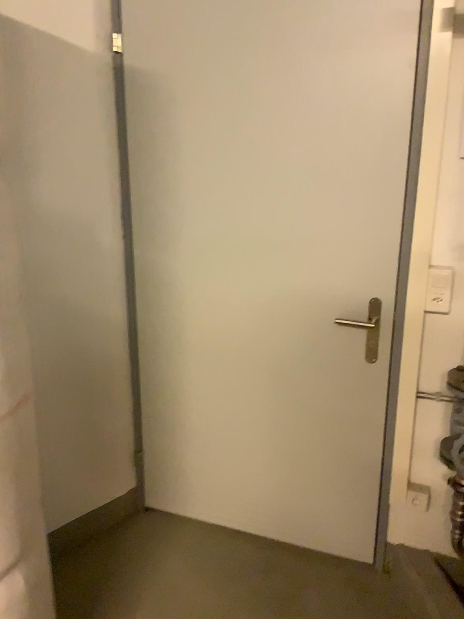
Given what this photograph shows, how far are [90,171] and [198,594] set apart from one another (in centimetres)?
157

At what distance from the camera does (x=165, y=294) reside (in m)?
2.12

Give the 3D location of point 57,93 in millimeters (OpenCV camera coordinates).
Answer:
(-578, -714, 1801)

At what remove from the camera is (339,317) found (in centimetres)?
189

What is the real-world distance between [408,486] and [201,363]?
0.88m

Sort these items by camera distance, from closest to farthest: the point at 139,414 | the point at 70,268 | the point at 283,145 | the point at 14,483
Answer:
1. the point at 14,483
2. the point at 283,145
3. the point at 70,268
4. the point at 139,414

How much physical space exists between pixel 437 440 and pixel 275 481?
64 centimetres

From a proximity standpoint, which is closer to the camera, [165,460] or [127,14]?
[127,14]

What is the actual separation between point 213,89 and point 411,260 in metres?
0.87

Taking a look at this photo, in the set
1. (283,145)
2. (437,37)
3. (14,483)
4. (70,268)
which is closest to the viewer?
(14,483)

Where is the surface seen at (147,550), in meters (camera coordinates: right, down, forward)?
(-0.34, 0.96, 2.19)

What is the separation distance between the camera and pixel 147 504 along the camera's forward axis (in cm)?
242

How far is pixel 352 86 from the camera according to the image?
66.1 inches

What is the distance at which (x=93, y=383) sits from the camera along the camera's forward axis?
2.14 meters

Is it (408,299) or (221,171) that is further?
(221,171)

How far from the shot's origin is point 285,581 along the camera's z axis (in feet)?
6.67

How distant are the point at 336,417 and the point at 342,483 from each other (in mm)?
273

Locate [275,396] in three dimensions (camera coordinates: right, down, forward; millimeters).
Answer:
(163, 327, 2058)

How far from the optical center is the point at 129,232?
210cm

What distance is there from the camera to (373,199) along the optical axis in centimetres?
175

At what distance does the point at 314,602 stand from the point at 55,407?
117 centimetres

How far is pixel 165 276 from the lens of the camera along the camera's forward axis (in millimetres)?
2094

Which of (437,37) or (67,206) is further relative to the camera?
(67,206)
